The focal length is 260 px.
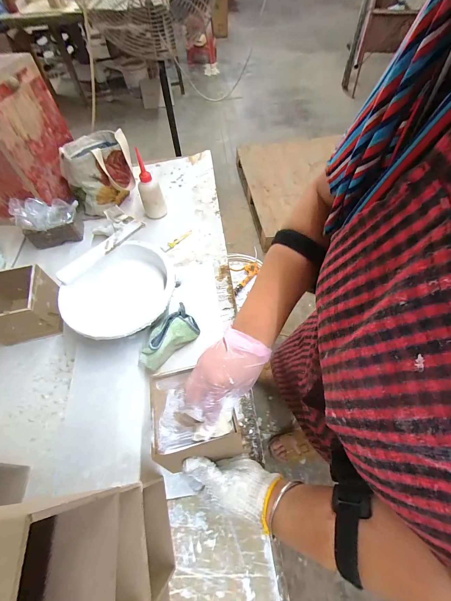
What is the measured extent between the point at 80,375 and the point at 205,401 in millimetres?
318

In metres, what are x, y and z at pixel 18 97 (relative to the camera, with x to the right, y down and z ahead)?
(-0.463, -0.454, 0.594)

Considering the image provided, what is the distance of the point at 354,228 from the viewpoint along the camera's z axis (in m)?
0.21

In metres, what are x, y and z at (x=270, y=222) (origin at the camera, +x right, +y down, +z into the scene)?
(0.257, -0.442, 1.469)

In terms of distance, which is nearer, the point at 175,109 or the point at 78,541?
the point at 78,541

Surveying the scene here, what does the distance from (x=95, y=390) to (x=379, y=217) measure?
50.3cm

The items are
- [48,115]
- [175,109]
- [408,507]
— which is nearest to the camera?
[408,507]

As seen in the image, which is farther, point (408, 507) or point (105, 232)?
point (105, 232)

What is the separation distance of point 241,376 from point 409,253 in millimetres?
203

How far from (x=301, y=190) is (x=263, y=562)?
1.68m

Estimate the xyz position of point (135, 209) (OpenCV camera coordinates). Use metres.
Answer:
(-0.266, -0.271, 0.775)

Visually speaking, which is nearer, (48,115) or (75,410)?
(75,410)

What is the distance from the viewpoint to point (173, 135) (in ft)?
4.55

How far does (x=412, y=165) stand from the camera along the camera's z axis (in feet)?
0.52

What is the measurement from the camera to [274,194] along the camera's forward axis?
5.341 feet

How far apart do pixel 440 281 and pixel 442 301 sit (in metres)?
0.01

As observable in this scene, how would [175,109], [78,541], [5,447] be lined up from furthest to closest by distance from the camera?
[175,109] > [5,447] > [78,541]

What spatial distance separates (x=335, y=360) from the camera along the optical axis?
0.688 ft

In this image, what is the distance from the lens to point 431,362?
0.15 meters

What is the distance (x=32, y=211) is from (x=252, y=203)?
129.6 centimetres

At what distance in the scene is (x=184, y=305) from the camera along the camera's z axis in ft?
1.85

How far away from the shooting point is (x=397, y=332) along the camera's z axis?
0.16 metres

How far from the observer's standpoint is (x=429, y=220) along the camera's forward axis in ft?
0.48
